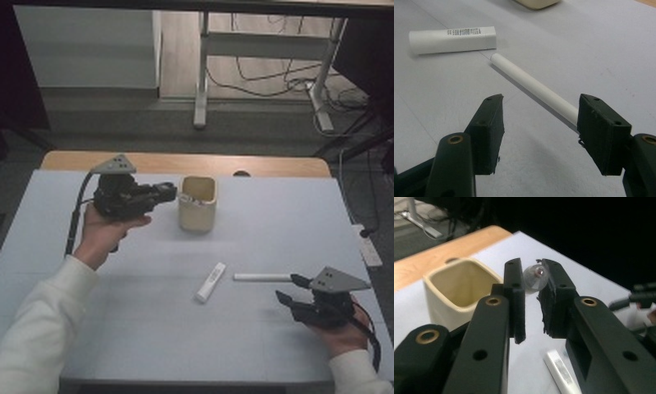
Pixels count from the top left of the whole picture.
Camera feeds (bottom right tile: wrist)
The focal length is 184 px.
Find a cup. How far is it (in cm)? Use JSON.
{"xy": [459, 290], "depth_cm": 28.0}
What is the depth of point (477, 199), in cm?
148.4
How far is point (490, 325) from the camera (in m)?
0.067
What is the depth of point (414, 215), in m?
1.611
